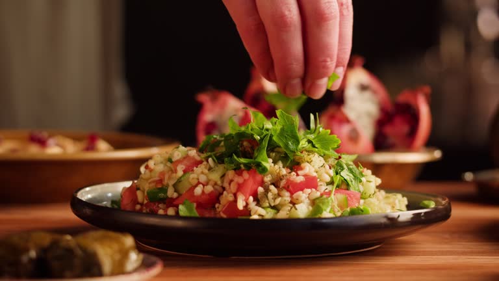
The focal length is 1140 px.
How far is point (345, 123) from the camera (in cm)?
92.6
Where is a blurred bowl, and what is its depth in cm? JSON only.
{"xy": [398, 165], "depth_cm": 88.4}
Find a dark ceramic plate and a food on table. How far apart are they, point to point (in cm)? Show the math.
Dark ceramic plate: pixel (255, 231), depth ≈ 57.9 cm
Food on table: pixel (258, 176), depth ≈ 62.3 cm
Difference in the image plane ≈ 2.6 cm
Depth difference = 62.3 − 57.9 = 4.4 cm
Distance = √(difference in the image plane² + depth difference²) = √(2.6² + 4.4²) = 5.1 cm
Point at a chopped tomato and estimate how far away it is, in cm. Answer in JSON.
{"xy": [199, 198], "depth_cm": 62.7}
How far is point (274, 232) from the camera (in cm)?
58.0
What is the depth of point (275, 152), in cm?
64.5
